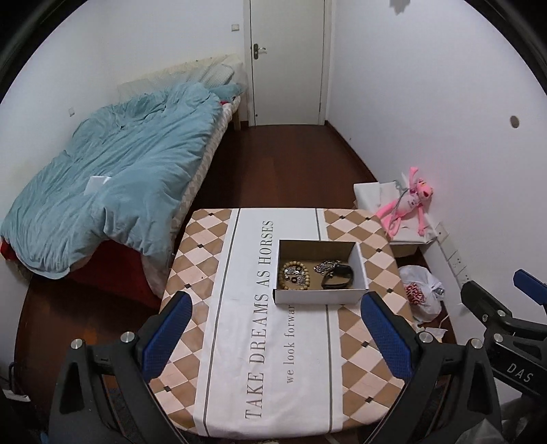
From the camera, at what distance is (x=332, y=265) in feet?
1.561

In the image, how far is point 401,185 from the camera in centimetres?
100.8

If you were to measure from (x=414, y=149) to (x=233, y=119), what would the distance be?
6.400 ft

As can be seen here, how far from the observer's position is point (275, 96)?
6.784 feet

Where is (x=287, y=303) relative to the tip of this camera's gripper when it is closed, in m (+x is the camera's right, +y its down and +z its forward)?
(0.026, 0.114, 0.285)

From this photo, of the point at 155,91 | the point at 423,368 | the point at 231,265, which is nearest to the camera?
the point at 423,368

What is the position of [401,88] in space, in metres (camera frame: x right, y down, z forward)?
(0.747, -0.838, 0.842)

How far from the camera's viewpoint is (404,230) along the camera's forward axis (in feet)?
2.936

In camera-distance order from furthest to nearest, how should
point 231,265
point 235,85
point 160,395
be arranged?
point 235,85, point 231,265, point 160,395

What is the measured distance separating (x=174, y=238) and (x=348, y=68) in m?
1.989

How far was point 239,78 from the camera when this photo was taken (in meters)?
1.746

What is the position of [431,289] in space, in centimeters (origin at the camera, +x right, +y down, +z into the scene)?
(67.3, 24.4, 68.6)

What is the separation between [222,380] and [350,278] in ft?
1.121

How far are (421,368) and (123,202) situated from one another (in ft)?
1.966

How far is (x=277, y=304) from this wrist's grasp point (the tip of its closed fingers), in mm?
313

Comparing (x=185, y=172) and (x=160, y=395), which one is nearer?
(x=160, y=395)

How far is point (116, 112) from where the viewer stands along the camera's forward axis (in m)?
1.324

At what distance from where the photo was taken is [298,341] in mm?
367

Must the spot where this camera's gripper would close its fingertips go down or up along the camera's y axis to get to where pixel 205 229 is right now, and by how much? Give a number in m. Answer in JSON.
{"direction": "up", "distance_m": 0.042}

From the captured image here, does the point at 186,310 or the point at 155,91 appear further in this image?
the point at 155,91

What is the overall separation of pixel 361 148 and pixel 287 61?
131.8 centimetres

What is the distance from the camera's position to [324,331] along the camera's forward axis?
0.378 metres

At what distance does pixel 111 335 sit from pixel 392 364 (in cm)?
116.1

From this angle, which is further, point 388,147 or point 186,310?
point 388,147

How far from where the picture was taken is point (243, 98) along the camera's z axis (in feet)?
6.702

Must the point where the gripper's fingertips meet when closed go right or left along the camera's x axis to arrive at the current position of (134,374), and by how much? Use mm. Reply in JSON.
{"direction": "left", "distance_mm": 47}

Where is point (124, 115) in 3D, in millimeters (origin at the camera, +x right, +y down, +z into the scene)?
(-1392, -1078, 1348)
